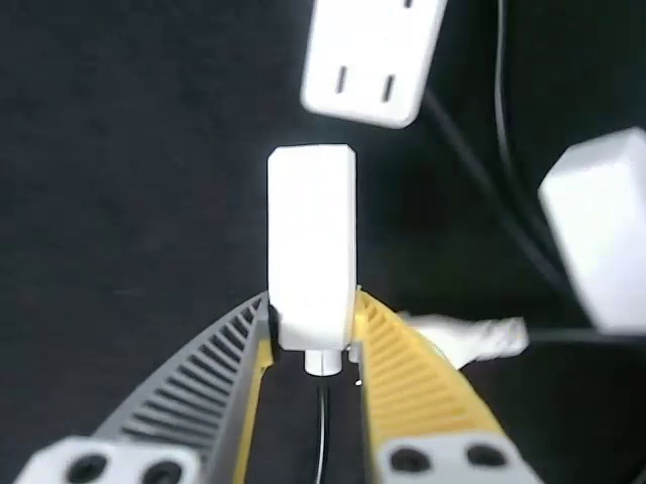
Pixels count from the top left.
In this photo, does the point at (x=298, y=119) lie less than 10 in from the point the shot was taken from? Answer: Yes.
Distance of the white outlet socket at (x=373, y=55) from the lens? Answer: 4.4 in.
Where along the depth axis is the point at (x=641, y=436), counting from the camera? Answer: 6.0 in.
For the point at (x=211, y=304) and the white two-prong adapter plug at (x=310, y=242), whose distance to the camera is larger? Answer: The point at (x=211, y=304).
